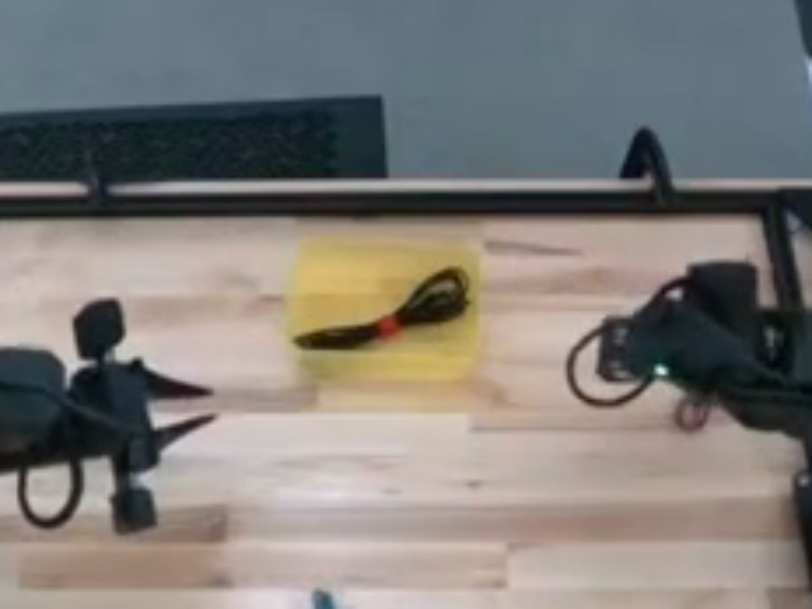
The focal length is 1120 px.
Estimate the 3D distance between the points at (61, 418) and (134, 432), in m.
0.07
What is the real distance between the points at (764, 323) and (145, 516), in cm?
49.1
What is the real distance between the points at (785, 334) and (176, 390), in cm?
47.3
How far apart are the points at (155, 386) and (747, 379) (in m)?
0.46
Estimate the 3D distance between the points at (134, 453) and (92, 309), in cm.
11.8
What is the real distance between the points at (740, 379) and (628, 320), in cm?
14.3
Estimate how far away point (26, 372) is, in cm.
77.3
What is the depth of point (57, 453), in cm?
84.4
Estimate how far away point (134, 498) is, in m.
0.86
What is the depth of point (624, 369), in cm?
94.2
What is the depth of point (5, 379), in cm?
76.7
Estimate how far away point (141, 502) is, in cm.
86.5
